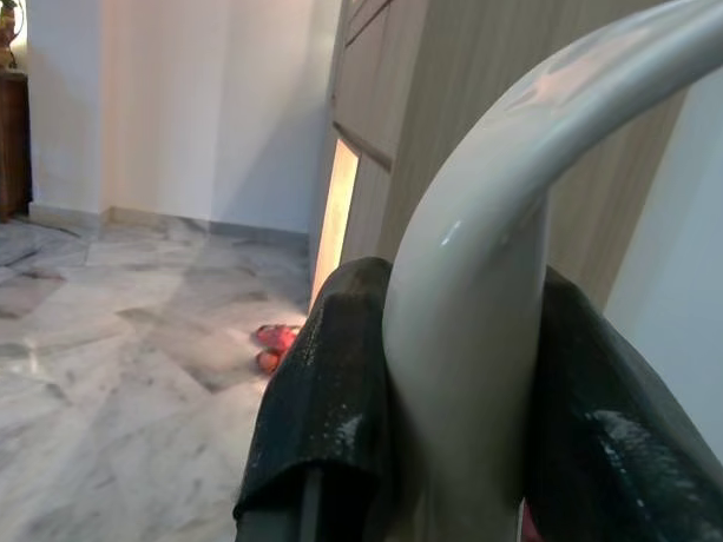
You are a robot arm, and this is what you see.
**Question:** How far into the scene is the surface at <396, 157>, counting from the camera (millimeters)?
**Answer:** 769 mm

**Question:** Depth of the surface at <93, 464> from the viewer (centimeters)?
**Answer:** 99.6 cm

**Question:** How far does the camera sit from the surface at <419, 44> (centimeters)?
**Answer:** 70.8 cm

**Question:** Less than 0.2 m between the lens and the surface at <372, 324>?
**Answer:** yes

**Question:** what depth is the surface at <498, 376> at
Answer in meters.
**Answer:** 0.060 m

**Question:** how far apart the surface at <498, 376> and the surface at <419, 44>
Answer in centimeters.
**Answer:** 74.1 cm

